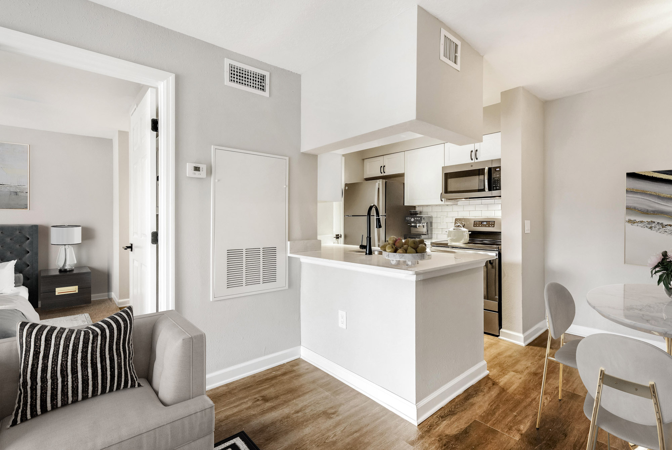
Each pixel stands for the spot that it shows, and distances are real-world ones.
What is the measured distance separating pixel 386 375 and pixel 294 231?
53.4 inches

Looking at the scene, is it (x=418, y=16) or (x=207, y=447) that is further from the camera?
(x=418, y=16)

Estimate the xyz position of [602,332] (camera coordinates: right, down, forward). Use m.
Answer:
(2.65, 1.07, 3.29)

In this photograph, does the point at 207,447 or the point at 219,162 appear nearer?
the point at 207,447

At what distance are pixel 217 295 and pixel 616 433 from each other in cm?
224

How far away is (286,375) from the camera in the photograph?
2525 mm

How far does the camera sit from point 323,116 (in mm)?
2625

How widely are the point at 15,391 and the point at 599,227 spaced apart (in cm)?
433

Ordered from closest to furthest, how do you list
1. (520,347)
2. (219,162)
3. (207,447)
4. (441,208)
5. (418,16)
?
1. (207,447)
2. (418,16)
3. (219,162)
4. (520,347)
5. (441,208)

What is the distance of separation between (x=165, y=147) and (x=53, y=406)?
1.54 m

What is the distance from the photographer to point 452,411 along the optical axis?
204 cm

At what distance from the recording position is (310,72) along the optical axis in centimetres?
276

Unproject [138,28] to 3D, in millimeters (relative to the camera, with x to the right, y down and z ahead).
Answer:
(-1219, -1214, 2037)

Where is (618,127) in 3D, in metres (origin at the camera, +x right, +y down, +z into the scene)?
(2.67, -0.93, 3.13)

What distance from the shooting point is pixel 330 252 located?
9.58ft

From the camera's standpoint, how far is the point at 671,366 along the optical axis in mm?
1058

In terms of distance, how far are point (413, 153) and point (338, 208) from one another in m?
1.35

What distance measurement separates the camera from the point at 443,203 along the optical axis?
4098mm

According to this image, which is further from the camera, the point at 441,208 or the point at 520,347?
the point at 441,208

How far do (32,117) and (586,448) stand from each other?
5856 mm

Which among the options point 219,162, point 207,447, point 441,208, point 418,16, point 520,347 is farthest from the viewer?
point 441,208

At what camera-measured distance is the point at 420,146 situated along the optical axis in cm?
436

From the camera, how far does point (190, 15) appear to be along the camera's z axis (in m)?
2.03
